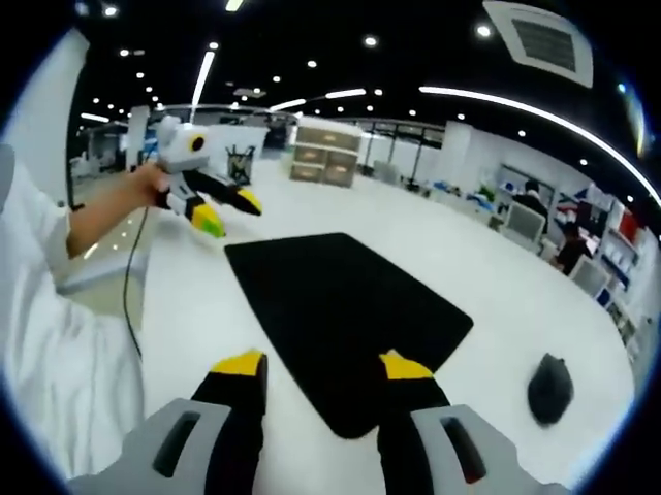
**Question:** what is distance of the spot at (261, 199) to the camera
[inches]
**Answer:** 19.5 inches.

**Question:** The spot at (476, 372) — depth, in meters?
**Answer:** 0.140 meters.

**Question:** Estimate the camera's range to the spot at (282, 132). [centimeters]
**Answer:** 594.9 centimeters.

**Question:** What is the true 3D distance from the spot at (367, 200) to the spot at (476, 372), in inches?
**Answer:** 24.2 inches.

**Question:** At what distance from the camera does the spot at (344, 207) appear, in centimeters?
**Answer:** 54.0 centimeters.

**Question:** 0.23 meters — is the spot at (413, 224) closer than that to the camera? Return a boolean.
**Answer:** False

